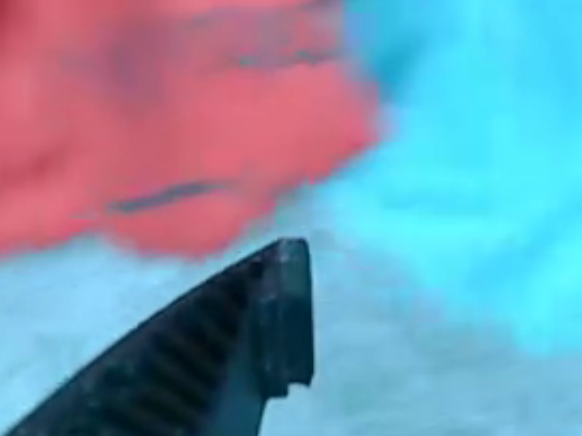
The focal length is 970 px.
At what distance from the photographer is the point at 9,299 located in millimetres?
238

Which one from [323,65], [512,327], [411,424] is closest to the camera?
[323,65]

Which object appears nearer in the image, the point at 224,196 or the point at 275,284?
the point at 275,284

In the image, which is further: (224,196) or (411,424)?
(411,424)

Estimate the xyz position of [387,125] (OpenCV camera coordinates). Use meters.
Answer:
(0.019, -0.018, 0.193)

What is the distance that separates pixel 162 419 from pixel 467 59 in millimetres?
108

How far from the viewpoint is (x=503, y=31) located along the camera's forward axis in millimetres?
184

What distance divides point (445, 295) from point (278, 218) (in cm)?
4.0

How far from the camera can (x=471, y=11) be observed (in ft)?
0.594

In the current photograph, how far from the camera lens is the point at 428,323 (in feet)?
0.771

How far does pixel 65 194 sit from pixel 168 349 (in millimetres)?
92

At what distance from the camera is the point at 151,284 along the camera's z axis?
235mm

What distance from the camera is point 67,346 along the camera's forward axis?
0.244 m

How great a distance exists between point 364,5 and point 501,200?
1.93 inches

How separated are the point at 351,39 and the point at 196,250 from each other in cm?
5.4

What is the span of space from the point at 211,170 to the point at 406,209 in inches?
1.64

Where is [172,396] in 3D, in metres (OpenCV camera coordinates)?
(-0.012, 0.018, 0.104)

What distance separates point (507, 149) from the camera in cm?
19.3

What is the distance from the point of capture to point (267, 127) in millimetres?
184

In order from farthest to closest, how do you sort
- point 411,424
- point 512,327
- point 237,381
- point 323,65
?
point 411,424 > point 512,327 > point 323,65 > point 237,381

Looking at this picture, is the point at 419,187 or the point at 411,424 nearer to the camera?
the point at 419,187

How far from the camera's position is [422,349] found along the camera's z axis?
0.783 ft

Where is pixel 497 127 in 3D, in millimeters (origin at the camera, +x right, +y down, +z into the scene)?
(41, -18, 190)
